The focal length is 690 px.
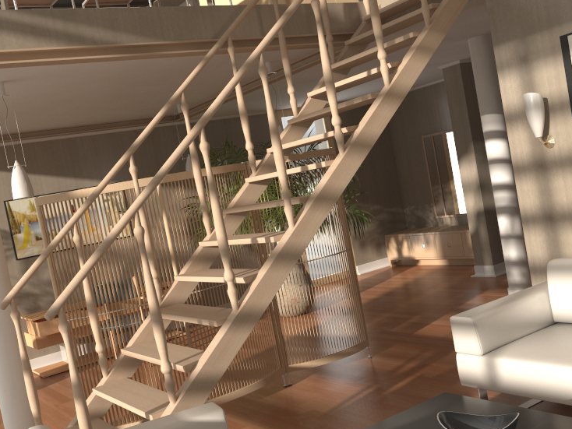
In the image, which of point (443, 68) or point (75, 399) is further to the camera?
point (443, 68)

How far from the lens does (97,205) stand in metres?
7.64

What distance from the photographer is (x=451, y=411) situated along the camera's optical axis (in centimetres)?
312

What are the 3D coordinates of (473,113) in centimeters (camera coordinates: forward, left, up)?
(771, -205, 111)

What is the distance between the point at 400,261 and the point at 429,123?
195 cm

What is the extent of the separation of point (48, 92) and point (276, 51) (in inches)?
70.9

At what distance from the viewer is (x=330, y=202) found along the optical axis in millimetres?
3730

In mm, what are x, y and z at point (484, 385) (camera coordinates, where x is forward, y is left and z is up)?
(3637, -1037, -898)

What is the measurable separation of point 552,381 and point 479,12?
2922 mm

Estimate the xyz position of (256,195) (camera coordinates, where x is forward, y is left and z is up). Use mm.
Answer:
(4572, 194, 128)

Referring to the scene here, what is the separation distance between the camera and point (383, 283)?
8.61 metres

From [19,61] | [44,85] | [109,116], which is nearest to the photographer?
[19,61]

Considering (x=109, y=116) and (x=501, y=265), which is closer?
(x=109, y=116)

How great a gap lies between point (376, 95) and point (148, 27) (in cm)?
150

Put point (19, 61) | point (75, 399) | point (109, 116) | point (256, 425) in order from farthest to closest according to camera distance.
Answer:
1. point (109, 116)
2. point (256, 425)
3. point (19, 61)
4. point (75, 399)

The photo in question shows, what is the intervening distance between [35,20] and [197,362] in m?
2.20

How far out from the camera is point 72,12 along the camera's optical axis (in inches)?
161

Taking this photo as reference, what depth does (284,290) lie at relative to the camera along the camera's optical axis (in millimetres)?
7353

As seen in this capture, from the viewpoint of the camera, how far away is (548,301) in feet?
13.0

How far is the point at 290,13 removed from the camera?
3680 millimetres

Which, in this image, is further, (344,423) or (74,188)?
(74,188)

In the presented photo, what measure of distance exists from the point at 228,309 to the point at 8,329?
4.31 feet

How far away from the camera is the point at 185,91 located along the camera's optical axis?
6591mm
